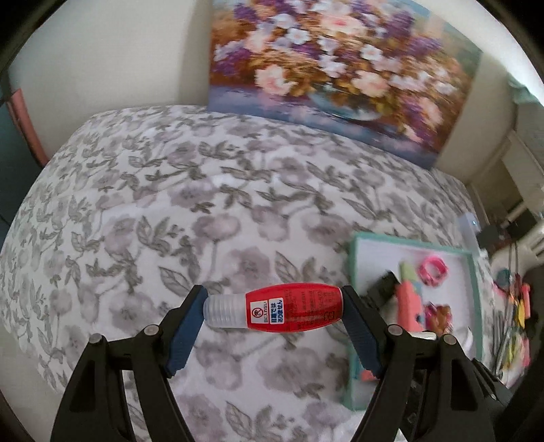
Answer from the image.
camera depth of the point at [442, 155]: 0.43m
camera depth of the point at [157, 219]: 0.28m
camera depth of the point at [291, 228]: 0.29m
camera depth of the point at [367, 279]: 0.26m
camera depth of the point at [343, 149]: 0.40m
